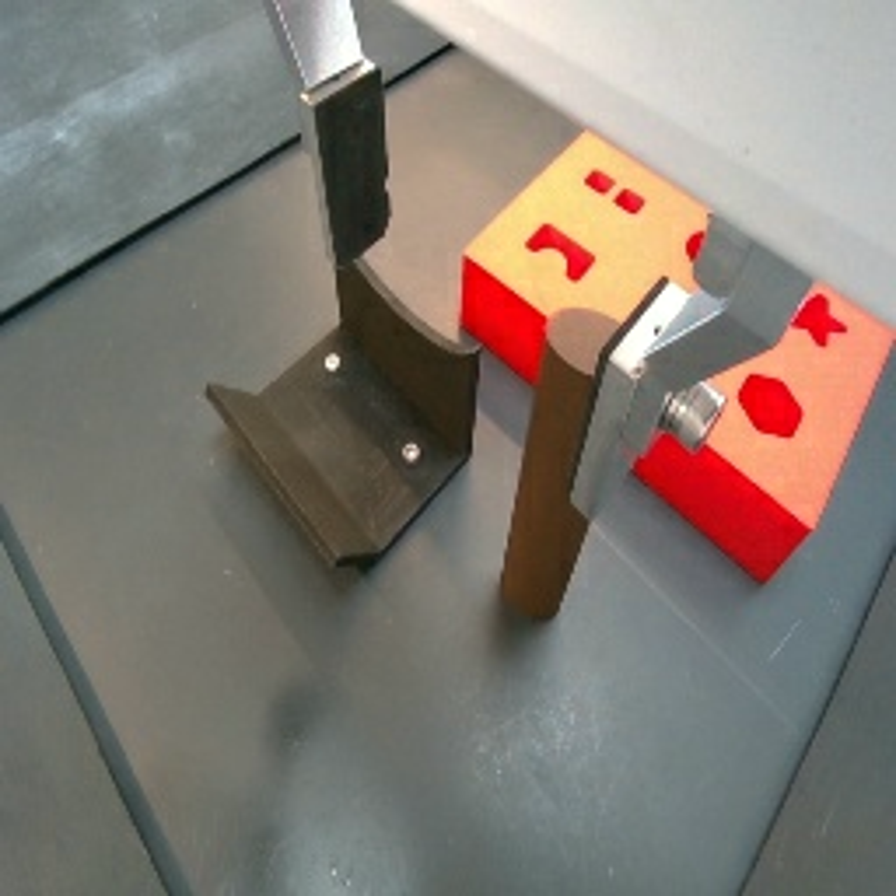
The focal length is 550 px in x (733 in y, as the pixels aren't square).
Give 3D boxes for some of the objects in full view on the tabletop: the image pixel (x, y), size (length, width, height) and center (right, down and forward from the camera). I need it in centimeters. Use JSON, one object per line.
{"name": "black plastic bracket", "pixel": [376, 418], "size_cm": [11.7, 10.5, 6.1], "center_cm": [-6.2, -1.6, 31.8]}

